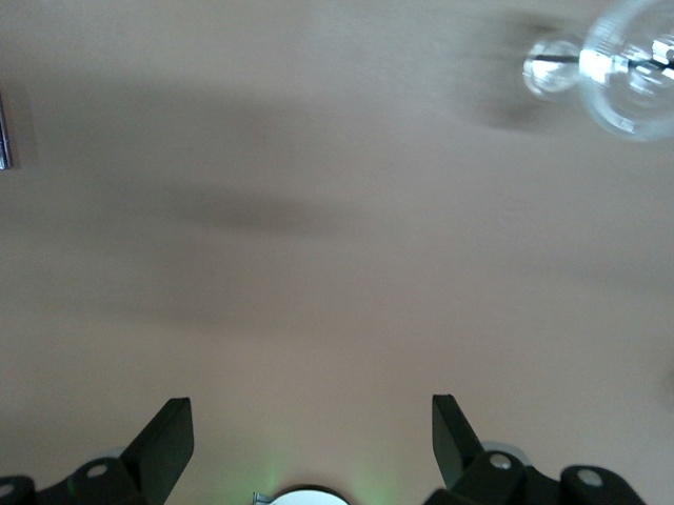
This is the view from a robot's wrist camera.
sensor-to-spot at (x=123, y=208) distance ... 0.458 m
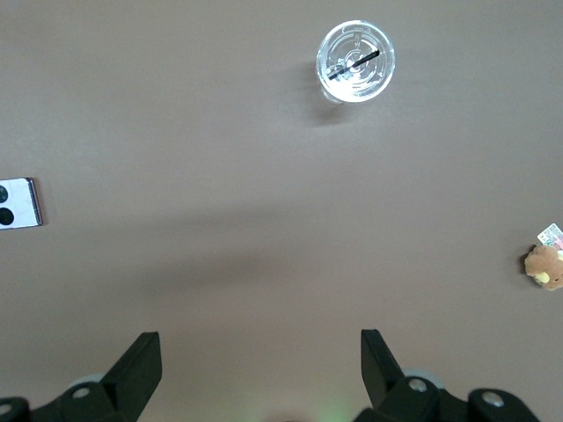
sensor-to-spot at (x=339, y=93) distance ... 0.436 m
